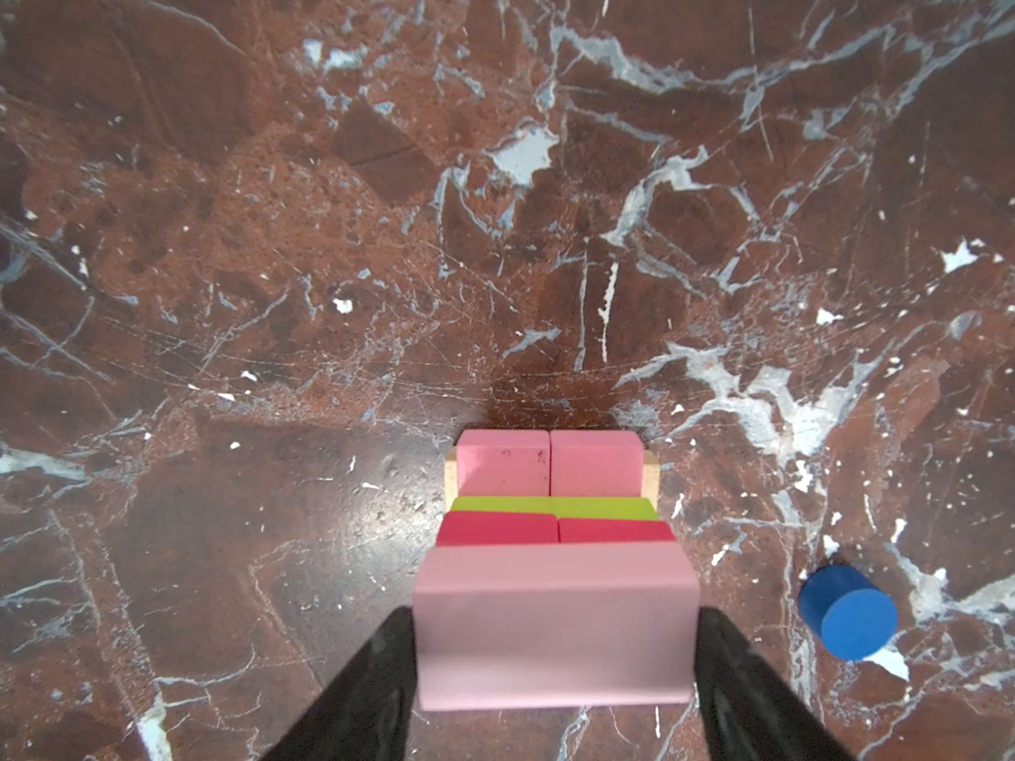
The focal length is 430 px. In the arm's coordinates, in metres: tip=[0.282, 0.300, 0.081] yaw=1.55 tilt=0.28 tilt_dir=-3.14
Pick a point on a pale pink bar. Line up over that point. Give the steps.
Pale pink bar: at (543, 624)
Spot straight below the gripper: (547, 628)
Error right in the image ~ 0.000 m
Error up in the image ~ 0.004 m
Image right, in the arm's axes = (cos(yaw), sin(yaw)) = (cos(1.55), sin(1.55)) = (0.021, 1.000)
Image up, in the arm's axes = (-sin(yaw), cos(yaw)) = (-1.000, 0.021)
Move = error right * image right + error up * image up = 0.000 * (0.021, 1.000) + 0.004 * (-1.000, 0.021) = (-0.004, 0.000) m
Goal = tip + move = (0.282, 0.300) + (-0.004, 0.000) = (0.278, 0.300) m
Distance to move = sqrt((-0.004)**2 + 0.000**2) = 0.004 m
Lined up before the move (within 0.02 m)? 0.004 < 0.02, so yes
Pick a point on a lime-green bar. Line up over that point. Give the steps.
Lime-green bar: at (611, 508)
Spot straight below the gripper: (547, 628)
Error right in the image ~ 0.019 m
Error up in the image ~ 0.010 m
Image right, in the arm's axes = (cos(yaw), sin(yaw)) = (cos(1.55), sin(1.55)) = (0.021, 1.000)
Image up, in the arm's axes = (-sin(yaw), cos(yaw)) = (-1.000, 0.021)
Move = error right * image right + error up * image up = 0.019 * (0.021, 1.000) + 0.010 * (-1.000, 0.021) = (-0.010, 0.019) m
Goal = tip + move = (0.282, 0.300) + (-0.010, 0.019) = (0.272, 0.319) m
Distance to move = sqrt((-0.010)**2 + 0.019**2) = 0.021 m
Lined up before the move (within 0.02 m)? 0.021 >= 0.02, so no
